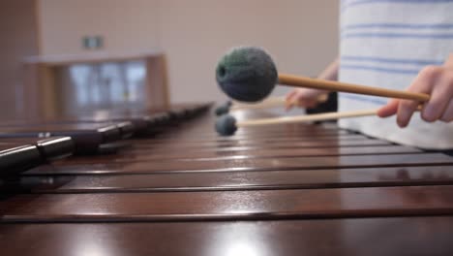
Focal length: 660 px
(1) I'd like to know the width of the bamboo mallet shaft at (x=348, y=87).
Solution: 0.7 cm
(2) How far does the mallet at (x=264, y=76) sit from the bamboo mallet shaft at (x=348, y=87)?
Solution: 11.9 cm
